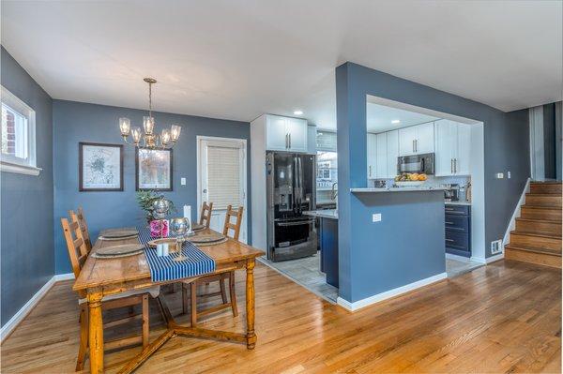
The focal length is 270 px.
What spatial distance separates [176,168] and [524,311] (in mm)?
4608

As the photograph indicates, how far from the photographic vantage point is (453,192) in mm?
4832

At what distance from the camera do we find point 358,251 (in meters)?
2.66

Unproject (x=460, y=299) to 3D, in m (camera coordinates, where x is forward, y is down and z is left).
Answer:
(2.82, 1.19, -1.89)

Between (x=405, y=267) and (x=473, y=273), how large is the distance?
138 centimetres

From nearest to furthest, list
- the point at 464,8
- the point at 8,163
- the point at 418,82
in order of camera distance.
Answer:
the point at 464,8 < the point at 8,163 < the point at 418,82

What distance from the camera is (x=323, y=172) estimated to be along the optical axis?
5664mm

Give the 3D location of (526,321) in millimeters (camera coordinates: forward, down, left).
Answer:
(2334, 1185, -2151)

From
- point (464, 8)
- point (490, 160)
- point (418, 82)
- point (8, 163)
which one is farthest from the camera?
point (490, 160)

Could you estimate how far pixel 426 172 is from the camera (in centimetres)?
494

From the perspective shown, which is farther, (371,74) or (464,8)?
(371,74)

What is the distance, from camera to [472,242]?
4.22 m

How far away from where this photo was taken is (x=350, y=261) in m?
2.61

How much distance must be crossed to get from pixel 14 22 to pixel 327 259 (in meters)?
3.51

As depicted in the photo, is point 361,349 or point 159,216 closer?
point 361,349

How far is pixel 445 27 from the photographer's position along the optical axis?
80.7 inches

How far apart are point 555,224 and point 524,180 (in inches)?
37.4

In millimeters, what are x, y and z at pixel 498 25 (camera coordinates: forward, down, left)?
(2031, -1231, -1657)

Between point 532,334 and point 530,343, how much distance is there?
0.18 metres

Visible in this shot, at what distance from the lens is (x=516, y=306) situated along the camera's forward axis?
8.68 ft

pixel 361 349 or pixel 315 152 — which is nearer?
pixel 361 349

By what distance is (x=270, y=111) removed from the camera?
4215mm

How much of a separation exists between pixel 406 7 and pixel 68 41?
2.62 metres
